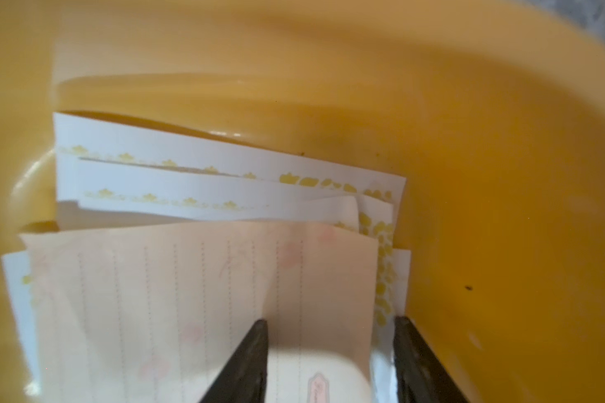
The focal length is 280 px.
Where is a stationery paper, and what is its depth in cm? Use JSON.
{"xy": [133, 321], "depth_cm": 8.3}
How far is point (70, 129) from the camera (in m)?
0.074
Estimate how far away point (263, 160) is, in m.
0.080
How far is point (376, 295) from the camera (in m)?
0.090
